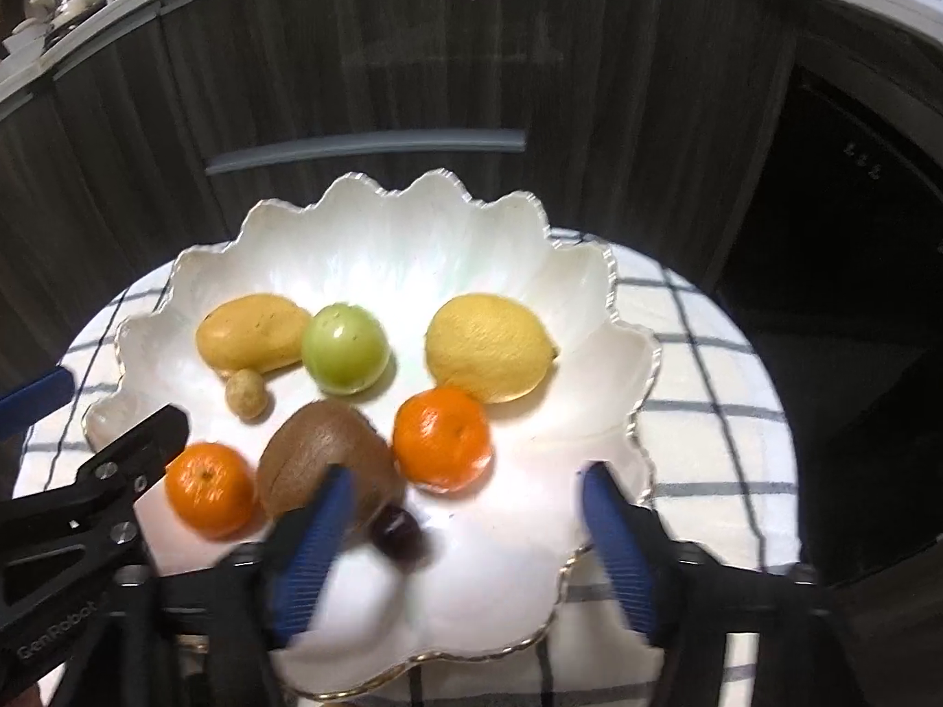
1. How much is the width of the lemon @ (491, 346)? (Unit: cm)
6.3 centimetres.
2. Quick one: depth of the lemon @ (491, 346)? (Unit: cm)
19.0 centimetres.
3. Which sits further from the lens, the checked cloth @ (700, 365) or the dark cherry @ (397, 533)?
The checked cloth.
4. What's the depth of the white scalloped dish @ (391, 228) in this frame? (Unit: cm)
27.4 centimetres.
